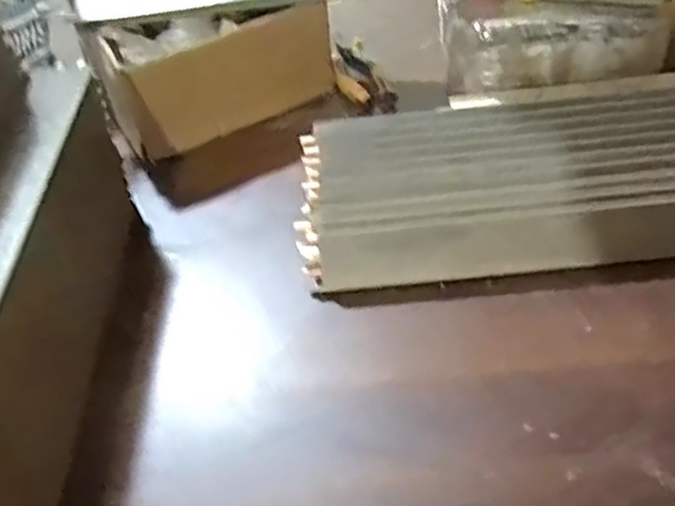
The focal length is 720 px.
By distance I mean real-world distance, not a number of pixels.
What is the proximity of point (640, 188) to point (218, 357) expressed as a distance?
0.42m

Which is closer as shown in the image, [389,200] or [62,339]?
[62,339]

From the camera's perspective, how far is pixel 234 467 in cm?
56.6

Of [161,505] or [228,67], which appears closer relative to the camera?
[161,505]

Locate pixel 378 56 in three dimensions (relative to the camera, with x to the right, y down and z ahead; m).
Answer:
(0.053, -0.253, 0.929)

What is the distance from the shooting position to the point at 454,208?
0.68 meters

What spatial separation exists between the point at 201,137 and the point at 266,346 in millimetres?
301

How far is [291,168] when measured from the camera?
0.77m

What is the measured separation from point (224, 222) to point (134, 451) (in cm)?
25.6

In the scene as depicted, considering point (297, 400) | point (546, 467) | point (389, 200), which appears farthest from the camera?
point (389, 200)

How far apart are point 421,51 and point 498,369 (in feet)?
1.48

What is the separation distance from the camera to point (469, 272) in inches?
26.24

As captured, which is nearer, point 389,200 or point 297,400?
point 297,400

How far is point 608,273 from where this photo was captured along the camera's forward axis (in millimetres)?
649

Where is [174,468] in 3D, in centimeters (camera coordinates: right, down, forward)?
(-12.8, 17.0, 56.7)

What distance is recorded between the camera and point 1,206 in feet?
1.73

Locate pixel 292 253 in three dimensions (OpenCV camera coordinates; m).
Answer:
(-0.043, 0.001, 0.697)

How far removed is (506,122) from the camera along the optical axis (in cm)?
76.0

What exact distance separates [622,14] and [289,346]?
49.4 cm

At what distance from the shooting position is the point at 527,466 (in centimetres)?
54.2

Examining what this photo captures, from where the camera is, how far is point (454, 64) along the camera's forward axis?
819mm

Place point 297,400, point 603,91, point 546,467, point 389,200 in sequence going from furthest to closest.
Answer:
point 603,91, point 389,200, point 297,400, point 546,467

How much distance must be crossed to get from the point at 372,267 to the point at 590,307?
0.640 ft
